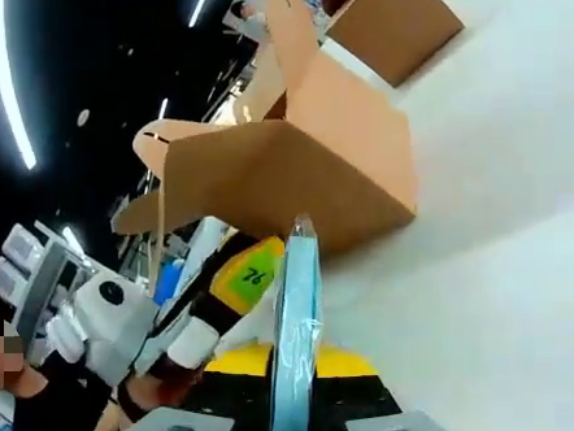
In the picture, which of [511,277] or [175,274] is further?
[175,274]

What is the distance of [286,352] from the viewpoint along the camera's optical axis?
8.1 cm

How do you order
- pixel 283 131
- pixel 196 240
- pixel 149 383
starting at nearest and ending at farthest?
pixel 283 131 → pixel 149 383 → pixel 196 240

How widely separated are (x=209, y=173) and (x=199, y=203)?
2.6 centimetres

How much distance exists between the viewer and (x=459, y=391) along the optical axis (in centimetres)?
6.6

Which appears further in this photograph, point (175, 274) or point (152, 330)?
point (175, 274)

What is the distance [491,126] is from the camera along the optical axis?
0.106m

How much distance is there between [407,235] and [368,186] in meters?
0.036

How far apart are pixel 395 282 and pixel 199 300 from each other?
0.107 metres

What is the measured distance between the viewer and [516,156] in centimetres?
8.7

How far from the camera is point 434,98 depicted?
161 millimetres

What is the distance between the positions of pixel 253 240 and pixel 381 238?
9.9 cm

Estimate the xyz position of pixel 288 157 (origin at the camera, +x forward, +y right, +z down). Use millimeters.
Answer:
(115, 1, -25)

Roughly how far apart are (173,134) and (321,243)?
13.6 cm

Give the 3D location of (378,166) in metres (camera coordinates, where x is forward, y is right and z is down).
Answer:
(0.126, 0.044, -0.024)

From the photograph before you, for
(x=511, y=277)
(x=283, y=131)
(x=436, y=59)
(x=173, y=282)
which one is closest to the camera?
(x=511, y=277)

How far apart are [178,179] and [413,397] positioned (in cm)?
13.9

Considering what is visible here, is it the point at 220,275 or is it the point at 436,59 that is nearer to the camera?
the point at 220,275

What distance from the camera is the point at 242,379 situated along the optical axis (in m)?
0.076

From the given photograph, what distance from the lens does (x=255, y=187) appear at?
0.434 ft

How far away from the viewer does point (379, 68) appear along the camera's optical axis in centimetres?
20.5

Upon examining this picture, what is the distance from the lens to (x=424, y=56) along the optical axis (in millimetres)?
185

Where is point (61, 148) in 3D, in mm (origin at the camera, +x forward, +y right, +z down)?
(2374, -2688, -802)
